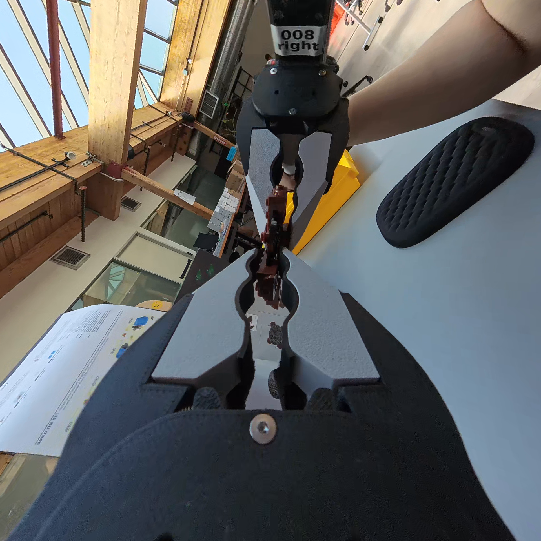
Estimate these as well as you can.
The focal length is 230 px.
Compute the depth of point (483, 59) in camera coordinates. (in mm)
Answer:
About 246 mm.
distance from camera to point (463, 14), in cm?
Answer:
It's roughly 24.9 cm from the lens.
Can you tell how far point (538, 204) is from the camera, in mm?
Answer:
220 mm or so.
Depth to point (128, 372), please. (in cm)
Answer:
Looks like 6.6 cm.
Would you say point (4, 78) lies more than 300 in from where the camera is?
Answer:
No
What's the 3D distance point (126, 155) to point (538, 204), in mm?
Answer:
Straight line: 5507 mm.
